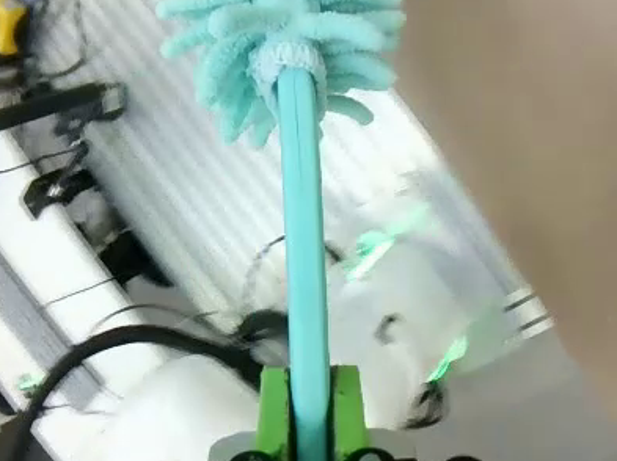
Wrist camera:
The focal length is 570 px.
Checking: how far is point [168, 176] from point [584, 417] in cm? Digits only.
123.9
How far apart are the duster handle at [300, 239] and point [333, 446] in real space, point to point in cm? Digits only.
4.9
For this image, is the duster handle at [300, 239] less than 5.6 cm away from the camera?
no
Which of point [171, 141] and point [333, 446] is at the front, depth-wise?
point [333, 446]
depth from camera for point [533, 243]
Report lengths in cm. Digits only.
45.8
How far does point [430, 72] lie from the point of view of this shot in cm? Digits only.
44.2
